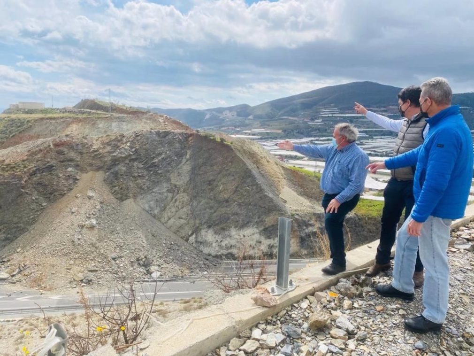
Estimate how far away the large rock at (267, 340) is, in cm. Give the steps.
Edge pixels: (259, 341), (276, 341)
Real size: about 15.5 cm
Apparent size = 276 - 259 = 17 px
Focal length: about 340 px
Distance = focal length * real size / apparent size = 340 * 15.5 / 17 = 310.0 cm
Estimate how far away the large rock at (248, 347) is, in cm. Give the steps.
Edge pixels: (256, 340), (244, 352)
Real size: about 15.1 cm
Apparent size = sqrt((256 - 244)^2 + (352 - 340)^2) = 17 px
Distance = focal length * real size / apparent size = 340 * 15.1 / 17 = 302.0 cm
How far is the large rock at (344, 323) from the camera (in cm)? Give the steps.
Edge pixels: (336, 318), (356, 331)
Real size: about 24.0 cm
Apparent size = sqrt((356 - 336)^2 + (331 - 318)^2) = 24 px
Distance = focal length * real size / apparent size = 340 * 24.0 / 24 = 340.0 cm
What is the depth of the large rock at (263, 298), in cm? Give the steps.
Edge pixels: (250, 298), (276, 299)
Real size: about 26.9 cm
Apparent size = sqrt((276 - 250)^2 + (299 - 298)^2) = 26 px
Distance = focal length * real size / apparent size = 340 * 26.9 / 26 = 351.8 cm
